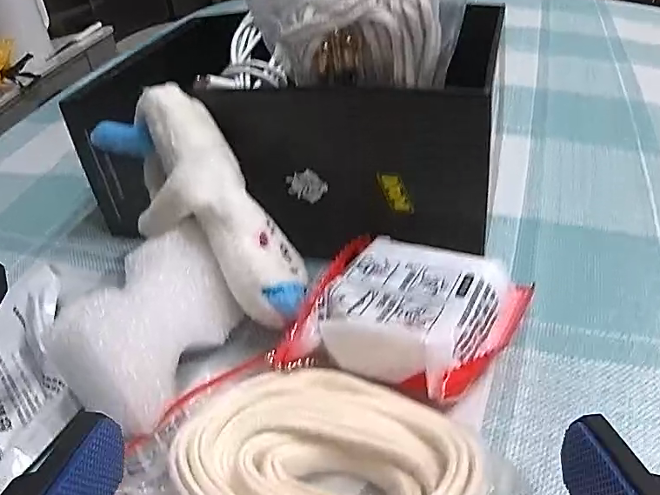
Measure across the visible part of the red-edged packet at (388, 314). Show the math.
Actual size ≈ 6.2 cm
Edge pixels: (308, 296), (509, 343)
Apparent size = sqrt((509 - 308)^2 + (343 - 296)^2) = 206 px
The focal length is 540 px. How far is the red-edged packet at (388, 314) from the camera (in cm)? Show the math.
Distance from the camera = focal length * actual size / apparent size = 540 * 6.2 / 206 = 16.3 cm
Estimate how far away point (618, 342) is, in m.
0.16
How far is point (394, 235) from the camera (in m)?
0.19
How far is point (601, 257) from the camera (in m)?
0.20
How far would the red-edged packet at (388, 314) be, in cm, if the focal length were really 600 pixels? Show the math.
Distance from the camera = focal length * actual size / apparent size = 600 * 6.2 / 206 = 18.1 cm
